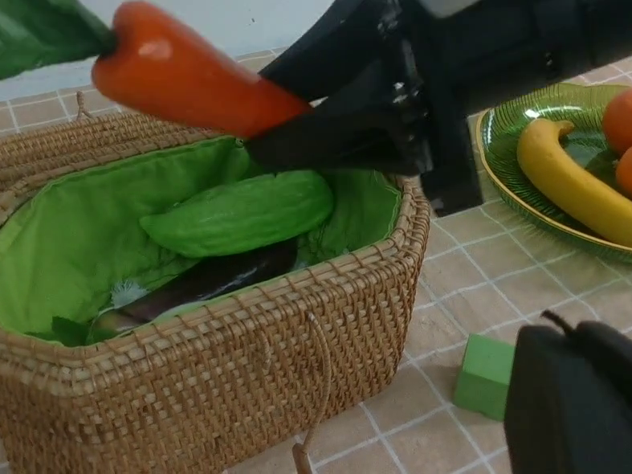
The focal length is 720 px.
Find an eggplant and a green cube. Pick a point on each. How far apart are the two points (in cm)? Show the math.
Eggplant: at (217, 275), depth ≈ 47.2 cm
Green cube: at (481, 388), depth ≈ 45.5 cm
Offset in the image plane ≈ 18.0 cm
Depth offset = 47.2 - 45.5 = 1.7 cm
Distance = √(offset in the image plane² + depth offset²) = √(18.0² + 1.7²) = 18.1 cm
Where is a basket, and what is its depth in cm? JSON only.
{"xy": [177, 398], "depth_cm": 36.7}
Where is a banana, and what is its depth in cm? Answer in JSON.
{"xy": [577, 191], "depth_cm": 57.3}
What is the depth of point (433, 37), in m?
0.27
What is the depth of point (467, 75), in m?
0.27
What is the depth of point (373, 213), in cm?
45.5
